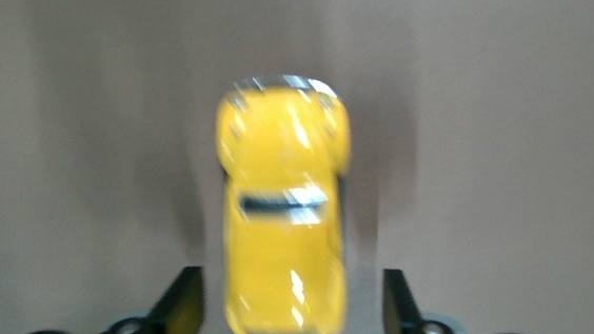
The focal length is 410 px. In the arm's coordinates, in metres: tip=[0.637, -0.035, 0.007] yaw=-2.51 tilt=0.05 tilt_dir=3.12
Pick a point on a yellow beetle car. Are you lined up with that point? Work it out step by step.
Yellow beetle car: at (283, 131)
Spot straight below the gripper: (296, 285)
Gap right in the picture: about -0.001 m
Gap up in the picture: about 0.066 m
Picture right, in the arm's axes = (cos(yaw), sin(yaw)) = (cos(-2.51), sin(-2.51)) = (-0.807, -0.590)
Picture up, in the arm's axes = (-sin(yaw), cos(yaw)) = (0.590, -0.807)
Move = gap right * picture right + gap up * picture up = -0.001 * (-0.807, -0.590) + 0.066 * (0.590, -0.807) = (0.040, -0.053) m
Goal = tip + move = (0.637, -0.035) + (0.040, -0.053) = (0.677, -0.088) m
Length of the move = sqrt(0.040^2 + (-0.053)^2) = 0.066 m
Lined up (within 0.02 m)? 0.066 >= 0.02, so no
